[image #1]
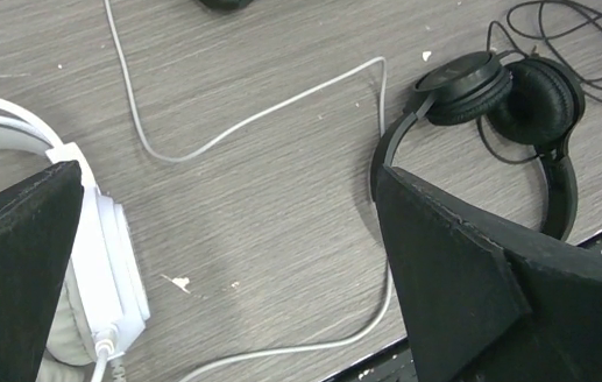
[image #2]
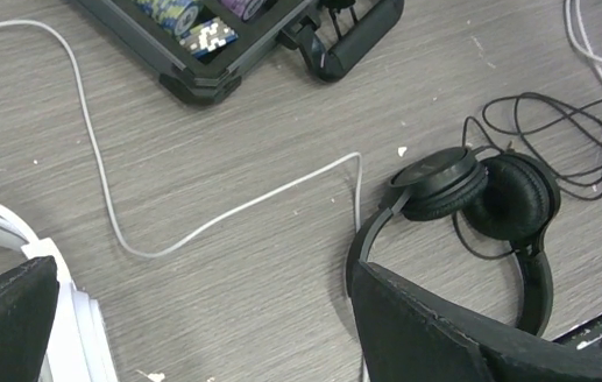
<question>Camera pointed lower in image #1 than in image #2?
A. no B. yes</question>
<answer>B. yes</answer>
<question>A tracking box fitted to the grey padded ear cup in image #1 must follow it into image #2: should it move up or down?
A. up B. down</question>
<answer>B. down</answer>
